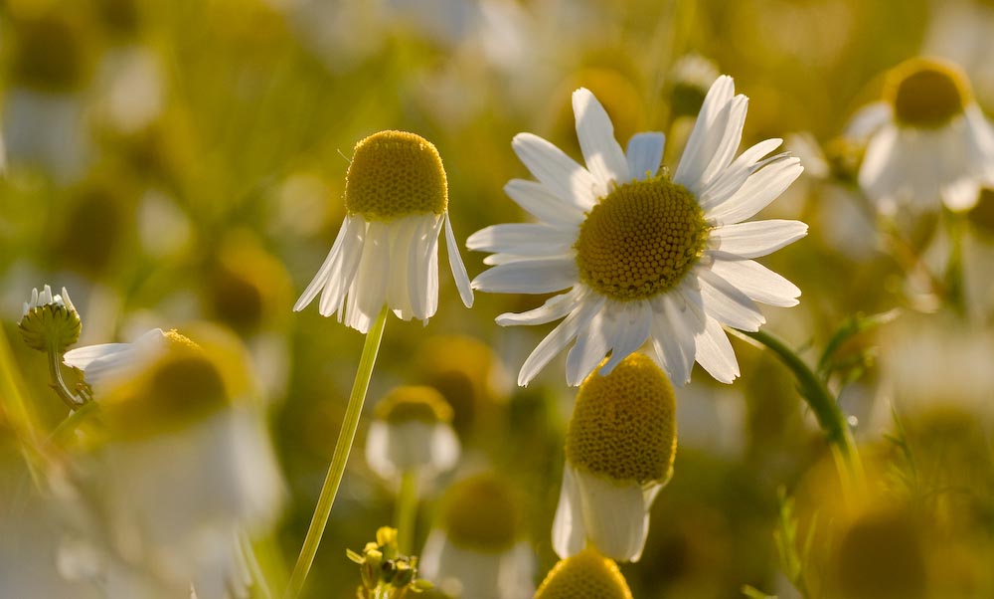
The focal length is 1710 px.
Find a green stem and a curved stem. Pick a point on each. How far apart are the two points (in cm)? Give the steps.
Green stem: pixel (337, 459), depth ≈ 10.3 cm
Curved stem: pixel (818, 407), depth ≈ 11.3 cm
Difference across the image ≈ 3.1 cm
Depth difference = 11.3 − 10.3 = 1.0 cm
Distance = √(difference across the image² + depth difference²) = √(3.1² + 1.0²) = 3.3 cm
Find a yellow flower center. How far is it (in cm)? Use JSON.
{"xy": [640, 240], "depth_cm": 11.9}
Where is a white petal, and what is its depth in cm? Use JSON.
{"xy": [704, 134], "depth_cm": 11.9}
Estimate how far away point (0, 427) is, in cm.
10.3
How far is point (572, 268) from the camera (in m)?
0.124
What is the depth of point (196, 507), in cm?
9.6
